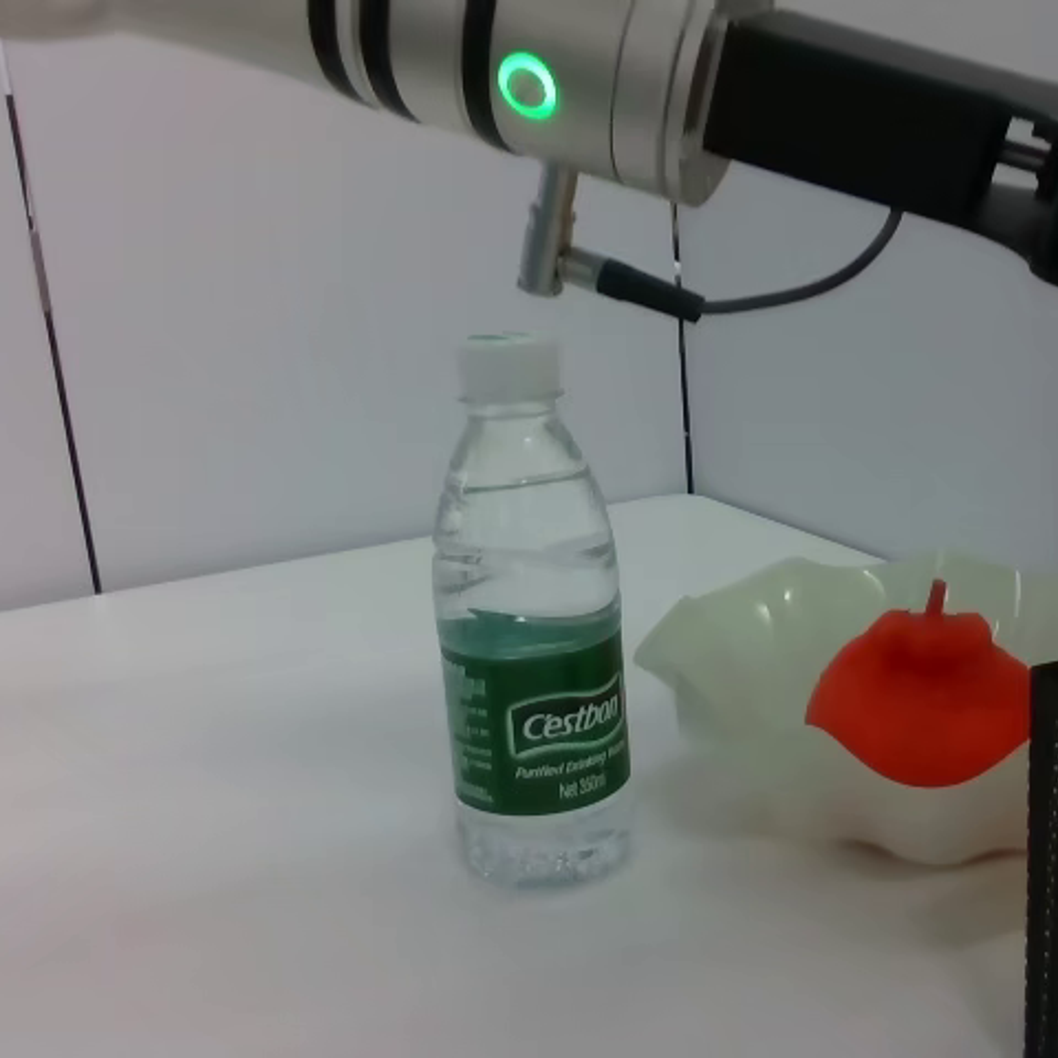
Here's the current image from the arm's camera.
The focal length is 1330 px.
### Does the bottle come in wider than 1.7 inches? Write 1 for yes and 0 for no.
1

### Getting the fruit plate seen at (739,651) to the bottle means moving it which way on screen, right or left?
Left.

